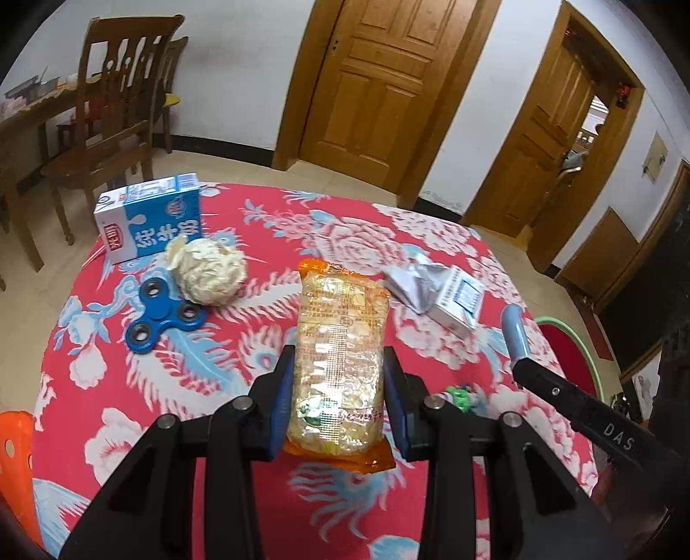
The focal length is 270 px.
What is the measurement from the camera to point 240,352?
182 mm

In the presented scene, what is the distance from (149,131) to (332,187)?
117.3cm

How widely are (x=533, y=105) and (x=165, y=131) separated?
247.3 centimetres

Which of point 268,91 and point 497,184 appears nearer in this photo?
point 268,91

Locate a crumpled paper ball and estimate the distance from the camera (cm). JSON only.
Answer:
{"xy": [211, 275], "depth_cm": 16.9}

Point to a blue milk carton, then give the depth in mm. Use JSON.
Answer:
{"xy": [149, 219], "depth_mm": 192}

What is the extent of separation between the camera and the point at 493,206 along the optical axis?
1.849m

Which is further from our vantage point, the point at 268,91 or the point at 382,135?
the point at 382,135

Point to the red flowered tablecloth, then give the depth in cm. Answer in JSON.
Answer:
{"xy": [258, 224], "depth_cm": 29.1}

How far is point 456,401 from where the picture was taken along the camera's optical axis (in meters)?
0.179

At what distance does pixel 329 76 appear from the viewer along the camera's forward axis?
4.521ft

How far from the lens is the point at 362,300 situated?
0.418 ft

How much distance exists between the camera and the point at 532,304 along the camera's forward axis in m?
1.424

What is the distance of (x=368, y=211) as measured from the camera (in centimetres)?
37.8

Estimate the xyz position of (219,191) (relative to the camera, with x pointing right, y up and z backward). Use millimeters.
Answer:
(-166, 127, -318)

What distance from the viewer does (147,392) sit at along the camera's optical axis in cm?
13.6

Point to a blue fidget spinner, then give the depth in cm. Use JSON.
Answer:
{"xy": [166, 315], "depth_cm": 17.0}

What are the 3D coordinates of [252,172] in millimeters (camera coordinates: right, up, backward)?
(-576, 725, -1542)

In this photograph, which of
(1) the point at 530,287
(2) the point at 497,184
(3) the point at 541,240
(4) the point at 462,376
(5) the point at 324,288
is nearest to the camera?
(5) the point at 324,288

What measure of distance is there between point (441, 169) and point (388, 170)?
0.413 meters

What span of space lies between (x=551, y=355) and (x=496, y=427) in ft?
1.053
